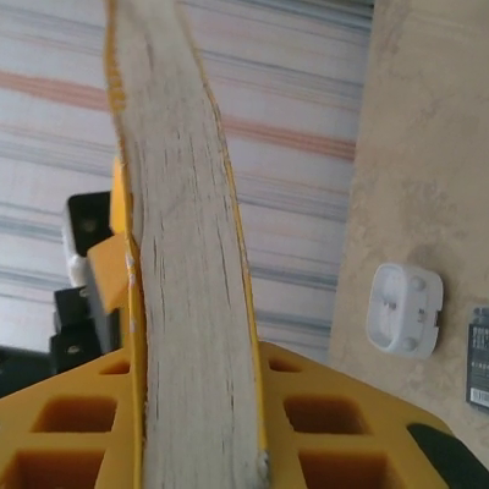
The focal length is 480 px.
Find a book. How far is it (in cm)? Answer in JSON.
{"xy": [204, 443], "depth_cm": 5.7}
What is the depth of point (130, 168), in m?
0.072
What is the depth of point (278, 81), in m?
0.801
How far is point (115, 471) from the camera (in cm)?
5.4
